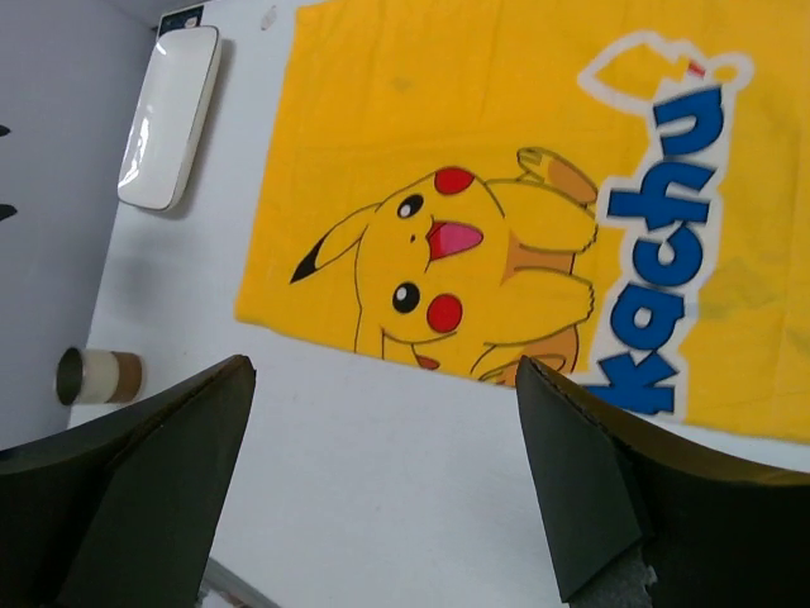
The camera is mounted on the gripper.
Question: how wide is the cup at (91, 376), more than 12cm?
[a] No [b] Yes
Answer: [a]

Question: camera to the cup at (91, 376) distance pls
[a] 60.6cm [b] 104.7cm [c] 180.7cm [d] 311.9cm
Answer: [a]

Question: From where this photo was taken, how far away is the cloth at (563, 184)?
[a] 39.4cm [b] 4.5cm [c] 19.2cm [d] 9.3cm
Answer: [a]

